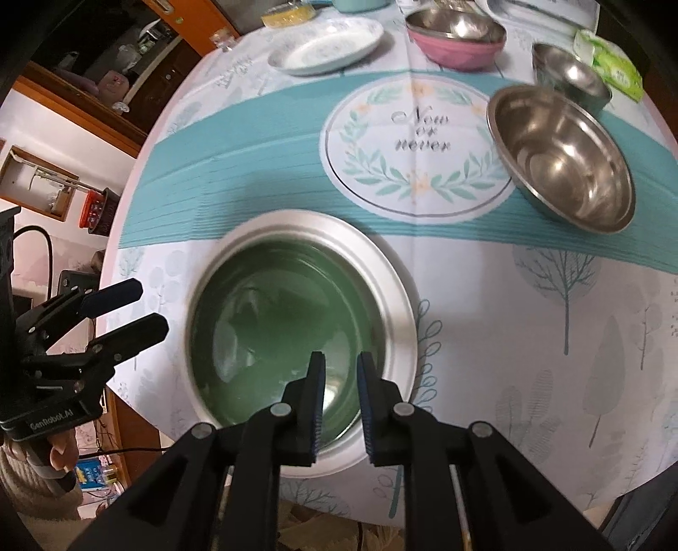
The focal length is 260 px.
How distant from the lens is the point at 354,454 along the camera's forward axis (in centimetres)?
16.2

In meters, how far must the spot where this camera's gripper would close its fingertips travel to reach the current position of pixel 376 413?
0.053

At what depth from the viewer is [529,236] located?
0.541ft

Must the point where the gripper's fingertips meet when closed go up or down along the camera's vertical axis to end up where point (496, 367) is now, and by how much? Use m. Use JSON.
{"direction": "down", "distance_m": 0.019}

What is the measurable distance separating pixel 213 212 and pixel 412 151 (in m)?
0.221

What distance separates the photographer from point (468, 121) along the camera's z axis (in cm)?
19.2

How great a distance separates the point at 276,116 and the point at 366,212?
0.189 meters

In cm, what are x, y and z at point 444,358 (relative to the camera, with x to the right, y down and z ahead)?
(7.5, 4.8, 17.3)

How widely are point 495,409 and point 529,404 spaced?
0.029 meters

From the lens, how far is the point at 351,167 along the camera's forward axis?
0.717 ft

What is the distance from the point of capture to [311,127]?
24.1 cm

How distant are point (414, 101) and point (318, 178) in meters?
0.137

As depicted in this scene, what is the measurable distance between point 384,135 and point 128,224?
441 millimetres

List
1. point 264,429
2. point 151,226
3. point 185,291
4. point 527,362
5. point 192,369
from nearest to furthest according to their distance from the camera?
point 264,429 → point 527,362 → point 192,369 → point 185,291 → point 151,226

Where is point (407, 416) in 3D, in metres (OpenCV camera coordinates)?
(0.021, 0.039, 0.073)

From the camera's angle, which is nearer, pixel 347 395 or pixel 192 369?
pixel 347 395

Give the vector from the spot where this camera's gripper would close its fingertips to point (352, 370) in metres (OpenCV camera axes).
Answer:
(0.008, 0.020, 0.053)

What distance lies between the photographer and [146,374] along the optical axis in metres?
0.266

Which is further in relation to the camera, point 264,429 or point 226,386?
point 226,386

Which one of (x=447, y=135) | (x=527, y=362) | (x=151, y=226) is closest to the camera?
(x=527, y=362)

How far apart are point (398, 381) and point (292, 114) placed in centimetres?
30.3

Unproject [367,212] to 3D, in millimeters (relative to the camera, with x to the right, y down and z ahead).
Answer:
(23, -66, 207)

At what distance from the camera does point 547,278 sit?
156 millimetres

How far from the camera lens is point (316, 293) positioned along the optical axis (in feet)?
0.661

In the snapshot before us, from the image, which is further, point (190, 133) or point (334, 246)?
point (190, 133)

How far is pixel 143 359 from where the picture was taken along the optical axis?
0.889 feet

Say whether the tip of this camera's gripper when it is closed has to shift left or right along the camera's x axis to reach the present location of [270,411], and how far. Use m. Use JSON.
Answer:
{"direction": "left", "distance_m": 0.024}
